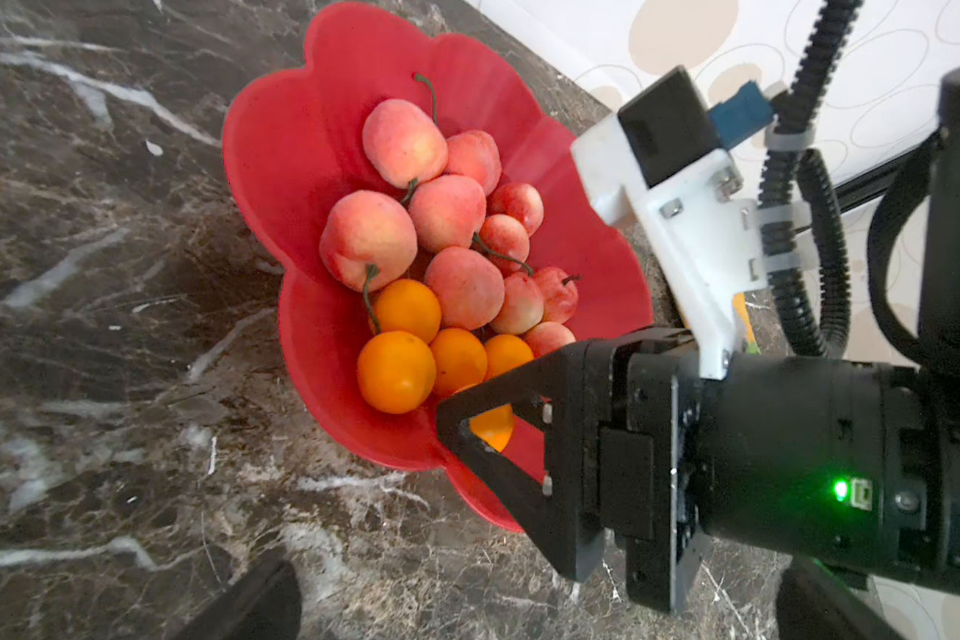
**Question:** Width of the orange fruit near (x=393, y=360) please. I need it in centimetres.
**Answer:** 3.1 centimetres

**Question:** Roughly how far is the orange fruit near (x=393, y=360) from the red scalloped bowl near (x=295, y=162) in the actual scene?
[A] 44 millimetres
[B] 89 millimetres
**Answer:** [B]

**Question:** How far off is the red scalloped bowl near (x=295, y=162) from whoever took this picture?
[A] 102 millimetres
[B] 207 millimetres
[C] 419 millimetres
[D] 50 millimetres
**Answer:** [B]

